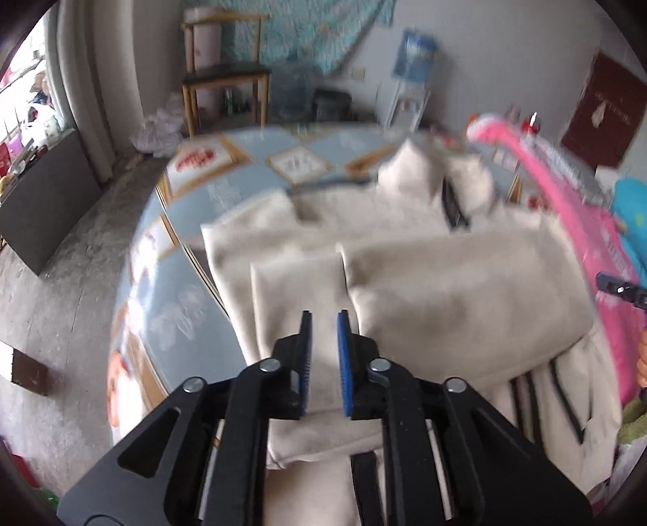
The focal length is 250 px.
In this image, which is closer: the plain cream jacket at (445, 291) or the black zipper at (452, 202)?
plain cream jacket
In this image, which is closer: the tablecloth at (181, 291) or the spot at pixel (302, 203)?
tablecloth at (181, 291)
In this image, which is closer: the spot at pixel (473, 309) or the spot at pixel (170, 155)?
spot at pixel (473, 309)
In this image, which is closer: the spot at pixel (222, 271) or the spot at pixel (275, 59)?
spot at pixel (222, 271)
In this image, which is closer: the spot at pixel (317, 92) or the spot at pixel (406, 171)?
spot at pixel (406, 171)
